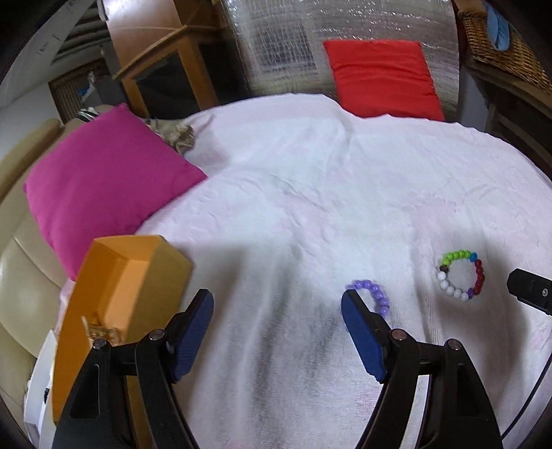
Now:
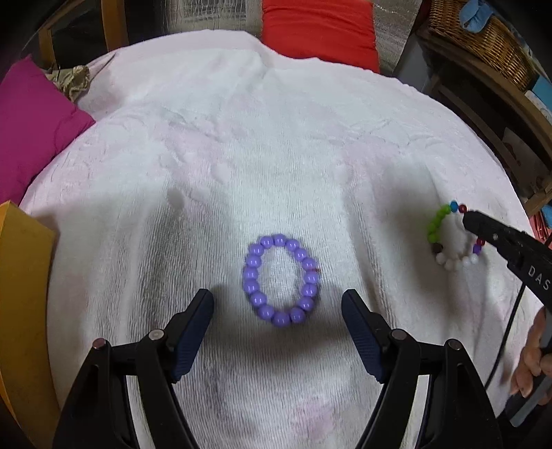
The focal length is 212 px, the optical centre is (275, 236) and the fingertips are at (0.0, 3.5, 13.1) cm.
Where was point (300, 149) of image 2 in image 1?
[382, 216]
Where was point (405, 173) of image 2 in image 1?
[459, 228]
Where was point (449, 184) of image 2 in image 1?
[498, 230]
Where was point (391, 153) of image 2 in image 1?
[448, 213]
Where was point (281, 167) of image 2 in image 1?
[368, 231]
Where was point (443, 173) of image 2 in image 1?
[493, 221]
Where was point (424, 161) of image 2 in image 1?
[476, 214]
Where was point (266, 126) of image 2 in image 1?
[357, 197]
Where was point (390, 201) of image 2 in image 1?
[445, 252]
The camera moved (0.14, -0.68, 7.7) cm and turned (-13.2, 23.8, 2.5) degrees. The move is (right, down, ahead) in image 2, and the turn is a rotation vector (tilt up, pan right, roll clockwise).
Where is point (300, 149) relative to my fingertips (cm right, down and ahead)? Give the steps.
Same point in image 1: (382, 216)
Lens distortion: too large to triangulate
Estimated depth ≈ 17.8 cm
Right of the camera ≈ 2.2 cm
Down from the camera ≈ -7.9 cm
Offset = (right, down, depth) − fingertips = (2.2, -7.9, 17.8) − (0.0, 3.5, 13.1) = (2.2, -11.4, 4.7) cm
Would closing now pinch that exact spot? no
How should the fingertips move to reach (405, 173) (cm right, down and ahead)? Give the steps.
Same point in image 1: (459, 228)
Lens distortion: too large to triangulate
Estimated depth ≈ 17.6 cm
Right of the camera ≈ 13.0 cm
Down from the camera ≈ -6.3 cm
Offset = (right, down, depth) − fingertips = (13.0, -6.3, 17.6) − (0.0, 3.5, 13.1) = (13.0, -9.8, 4.5) cm
Would closing now pinch that exact spot? no
